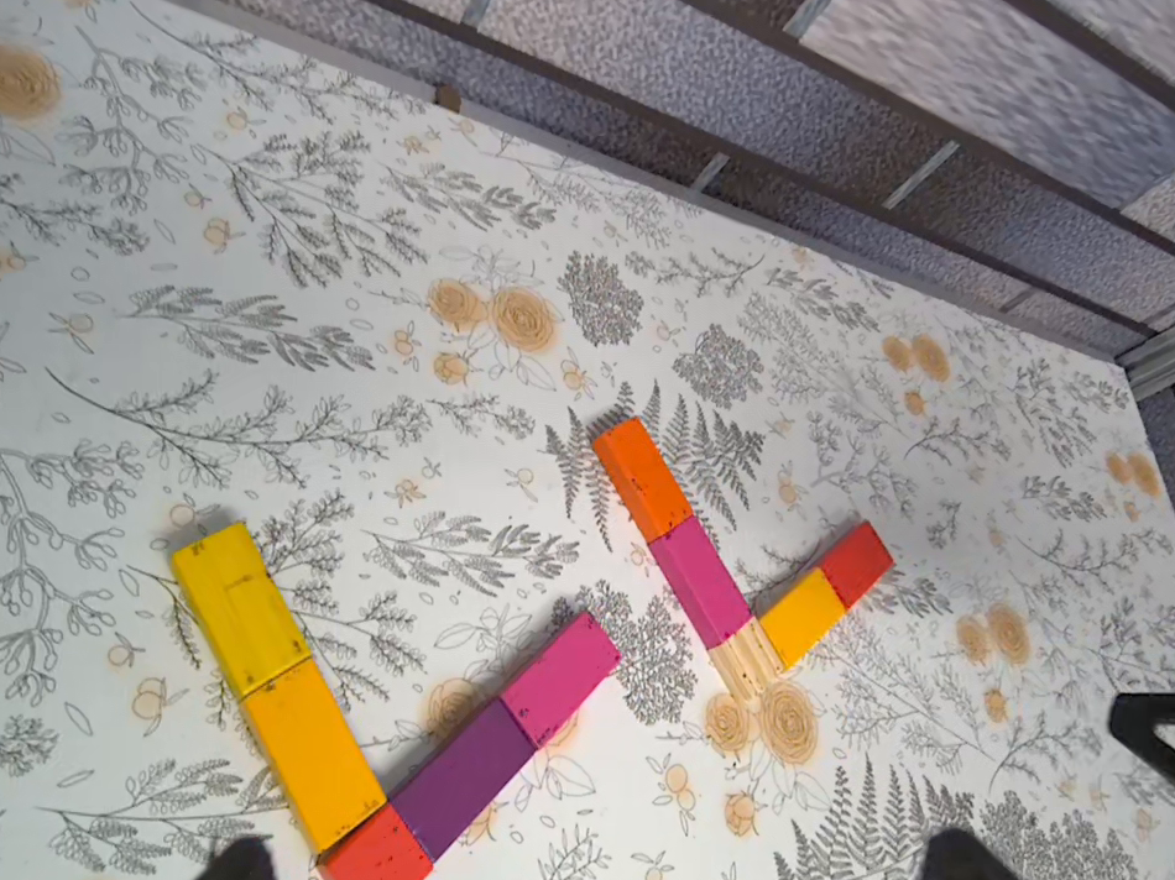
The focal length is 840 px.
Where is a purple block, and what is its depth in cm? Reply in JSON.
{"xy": [482, 759], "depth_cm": 34.7}
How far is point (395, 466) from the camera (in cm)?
39.9
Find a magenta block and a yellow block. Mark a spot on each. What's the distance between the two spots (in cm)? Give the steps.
Magenta block: pixel (573, 666), depth ≈ 38.5 cm
Yellow block: pixel (293, 713), depth ≈ 31.9 cm
Gap across the image ≈ 10.5 cm
Depth gap = 38.5 − 31.9 = 6.6 cm
Straight-line distance = √(gap across the image² + depth gap²) = √(10.5² + 6.6²) = 12.4 cm
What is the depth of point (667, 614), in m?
0.440
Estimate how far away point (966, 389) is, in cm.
67.3
